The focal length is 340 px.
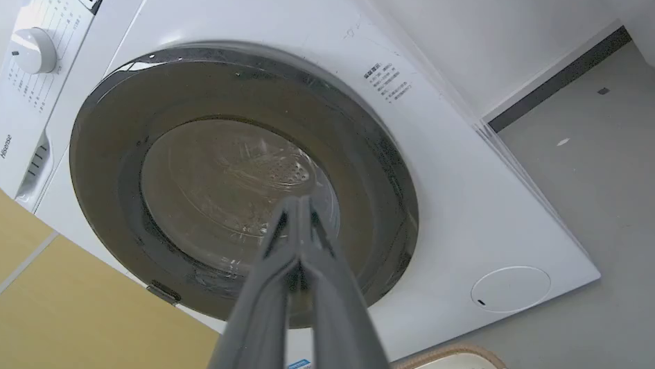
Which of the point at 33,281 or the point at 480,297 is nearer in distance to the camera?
the point at 480,297

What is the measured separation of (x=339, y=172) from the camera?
42.1cm

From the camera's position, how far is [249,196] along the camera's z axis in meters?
0.546

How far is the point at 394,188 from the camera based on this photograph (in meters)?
0.411

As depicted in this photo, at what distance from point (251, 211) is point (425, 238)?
274 mm

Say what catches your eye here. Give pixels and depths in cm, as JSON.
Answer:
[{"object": "door", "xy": [107, 142], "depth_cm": 42.4}]

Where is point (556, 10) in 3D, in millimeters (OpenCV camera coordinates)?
(492, -375, 767)

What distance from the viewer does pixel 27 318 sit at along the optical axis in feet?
2.779

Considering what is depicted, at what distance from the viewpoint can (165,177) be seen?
510 mm

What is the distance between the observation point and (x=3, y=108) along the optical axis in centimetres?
46.5

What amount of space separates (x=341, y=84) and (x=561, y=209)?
0.544 meters

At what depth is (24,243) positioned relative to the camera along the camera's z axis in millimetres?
926

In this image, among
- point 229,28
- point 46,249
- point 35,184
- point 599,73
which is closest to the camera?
point 229,28

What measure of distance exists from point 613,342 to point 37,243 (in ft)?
4.465

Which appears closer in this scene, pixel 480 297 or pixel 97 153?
pixel 97 153

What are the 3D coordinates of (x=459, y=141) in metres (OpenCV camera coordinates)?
(0.152, -0.050, 0.411)

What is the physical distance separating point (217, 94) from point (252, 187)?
0.619 feet

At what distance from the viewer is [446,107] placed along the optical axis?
0.389 metres
